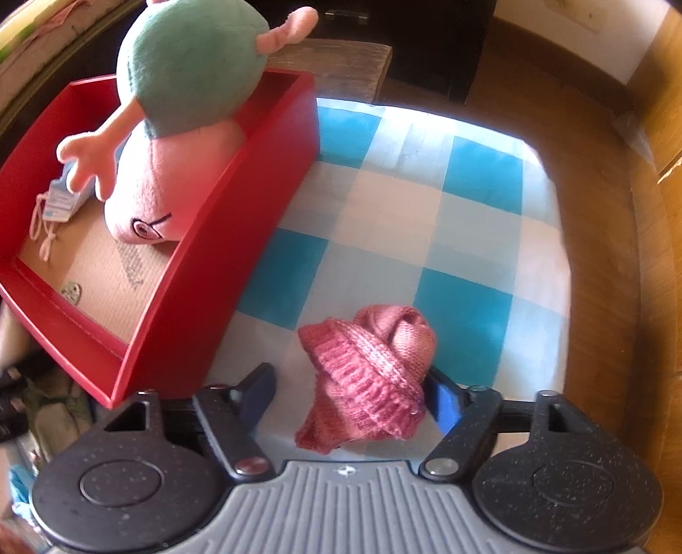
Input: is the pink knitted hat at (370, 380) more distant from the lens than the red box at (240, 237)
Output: no
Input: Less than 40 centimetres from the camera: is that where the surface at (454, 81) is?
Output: no
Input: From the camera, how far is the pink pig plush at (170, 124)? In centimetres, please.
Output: about 12.1 centimetres
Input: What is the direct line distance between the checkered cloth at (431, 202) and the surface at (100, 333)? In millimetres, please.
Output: about 232 millimetres
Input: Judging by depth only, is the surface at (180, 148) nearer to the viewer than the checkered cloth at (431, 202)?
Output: yes
